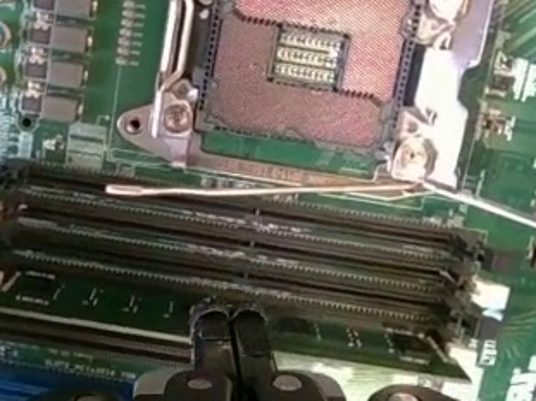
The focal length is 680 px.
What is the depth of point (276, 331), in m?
0.199
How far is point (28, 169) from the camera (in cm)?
20.0
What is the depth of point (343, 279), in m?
0.206
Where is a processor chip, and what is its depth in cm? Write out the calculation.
Position in the image: (309, 49)
Opposite edges: (211, 44), (408, 69)
Size in the image = sqrt((408 - 211)^2 + (69 - 44)^2) = 199 px
Actual size: about 5.7 cm
Distance = focal length * actual size / size in the image = 680 * 5.7 / 199 = 19.5 cm
